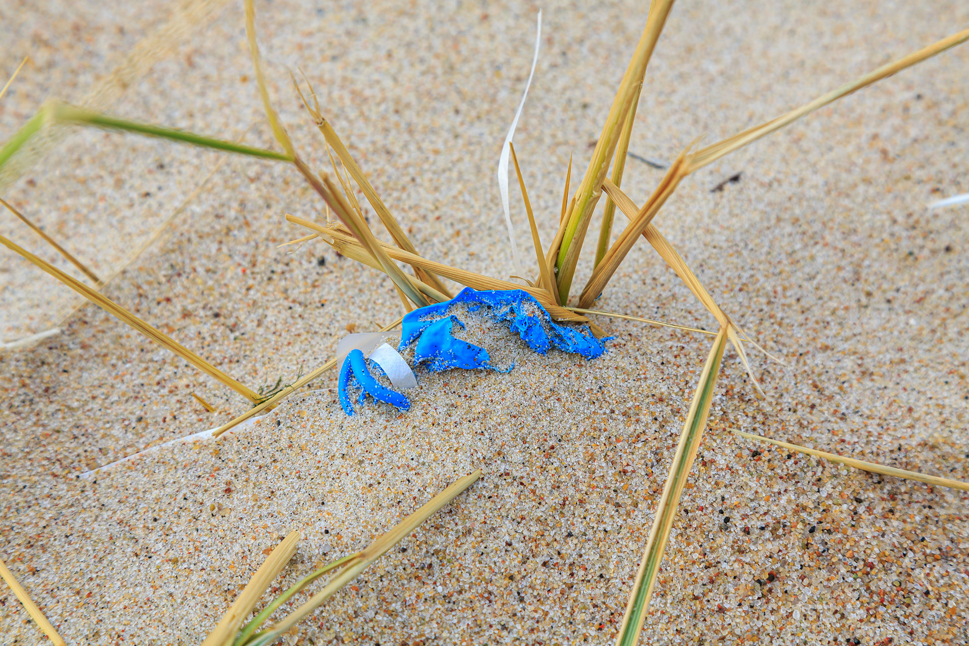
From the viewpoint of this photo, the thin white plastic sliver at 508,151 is 8 inches away.
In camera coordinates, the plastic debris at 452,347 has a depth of 8 inches.
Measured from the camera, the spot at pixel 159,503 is 8 inches away.
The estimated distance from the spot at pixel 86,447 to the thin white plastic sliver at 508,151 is 7 inches.
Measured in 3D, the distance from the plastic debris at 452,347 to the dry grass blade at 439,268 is 1 inch.
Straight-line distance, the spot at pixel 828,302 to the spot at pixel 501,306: 6 inches.
